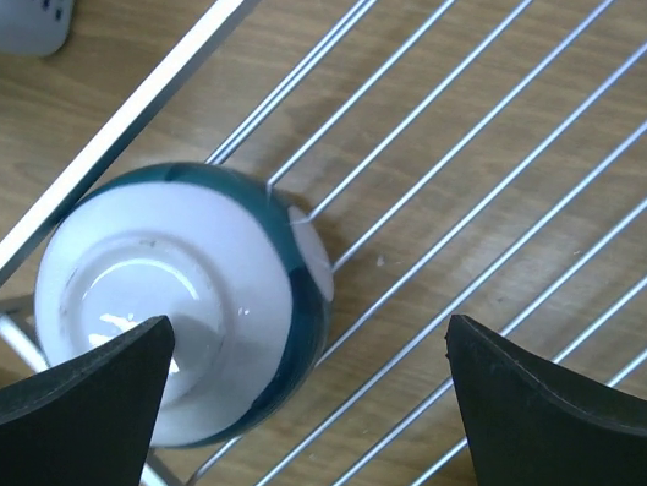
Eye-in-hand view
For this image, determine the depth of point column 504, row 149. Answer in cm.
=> 24.4
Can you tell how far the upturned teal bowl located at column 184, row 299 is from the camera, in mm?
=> 149
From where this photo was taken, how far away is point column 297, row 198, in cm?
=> 25.5
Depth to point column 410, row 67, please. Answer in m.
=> 0.248
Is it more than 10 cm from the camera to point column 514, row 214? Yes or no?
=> yes
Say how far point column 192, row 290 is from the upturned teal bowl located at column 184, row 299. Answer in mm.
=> 4
